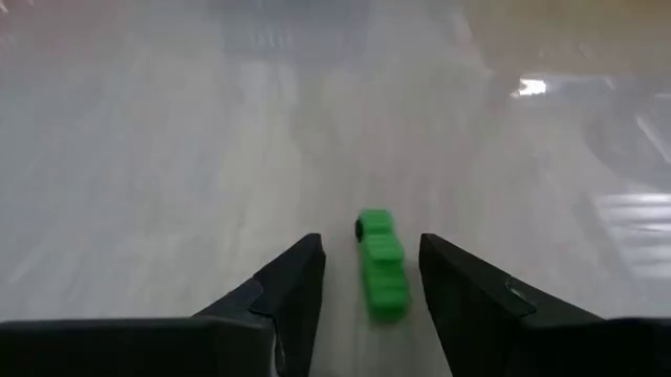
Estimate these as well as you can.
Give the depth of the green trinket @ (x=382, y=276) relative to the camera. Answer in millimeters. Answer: 103 mm.
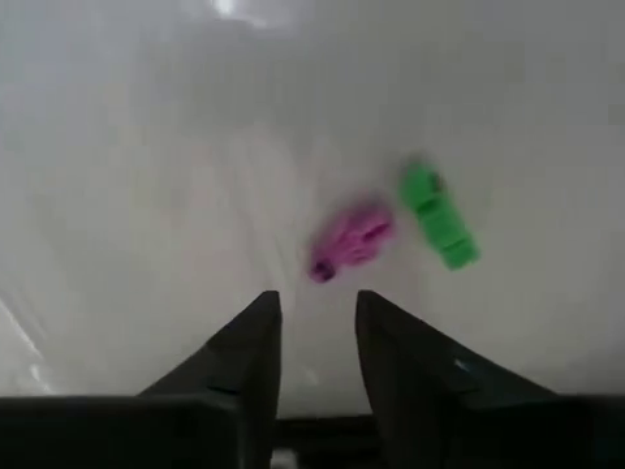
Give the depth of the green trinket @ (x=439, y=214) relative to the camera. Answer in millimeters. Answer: 121 mm.
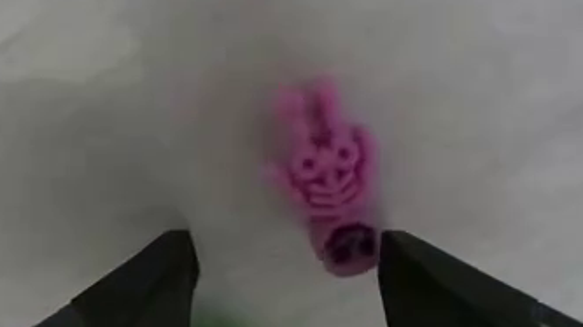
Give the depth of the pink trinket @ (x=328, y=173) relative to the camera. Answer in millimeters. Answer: 99 mm.
